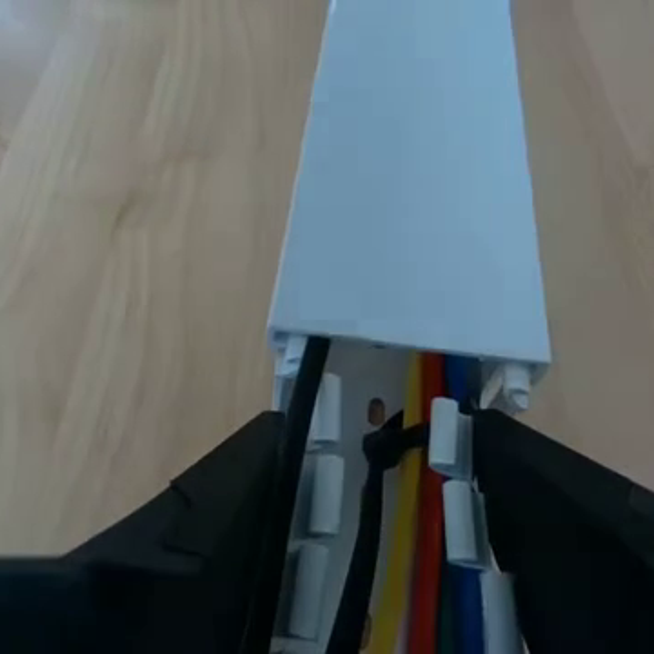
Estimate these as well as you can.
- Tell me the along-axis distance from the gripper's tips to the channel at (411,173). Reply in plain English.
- The approach depth from the fingertips to the channel at (411,173) is about 2.4 centimetres.
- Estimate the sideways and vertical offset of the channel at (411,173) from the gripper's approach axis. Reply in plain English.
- To line the gripper up with the channel at (411,173) in its own frame, it should move 0.5 centimetres to the right and 4.5 centimetres up.
